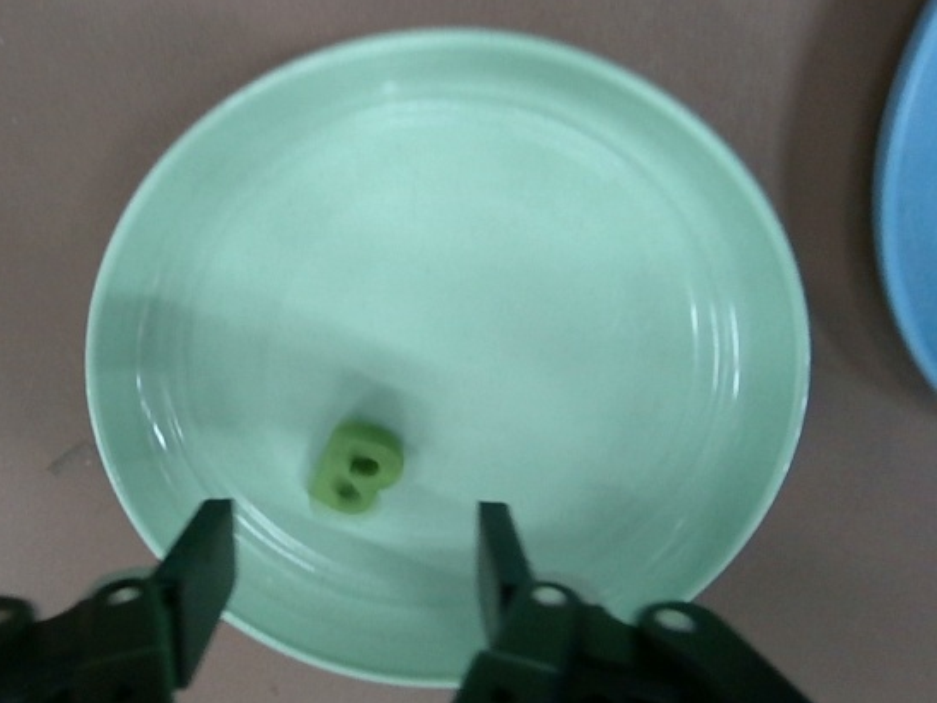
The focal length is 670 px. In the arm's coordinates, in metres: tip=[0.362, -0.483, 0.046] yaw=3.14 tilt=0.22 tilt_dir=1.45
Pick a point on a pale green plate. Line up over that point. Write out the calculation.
Pale green plate: at (476, 243)
Where the gripper would land: (364, 469)
Error right in the image ≈ 0.034 m
Error up in the image ≈ 0.069 m
Image right, in the arm's axes = (cos(yaw), sin(yaw)) = (cos(3.14), sin(3.14)) = (-1.000, 0.002)
Image up, in the arm's axes = (-sin(yaw), cos(yaw)) = (-0.002, -1.000)
Move = error right · image right + error up · image up = 0.034 · (-1.000, 0.002) + 0.069 · (-0.002, -1.000) = (-0.034, -0.069) m
New position = tip + move = (0.362, -0.483) + (-0.034, -0.069) = (0.328, -0.552) m
Length of the move = √((-0.034)² + (-0.069)²) = 0.077 m
Lined up already (within 0.02 m)? 0.077 ≥ 0.02, so no
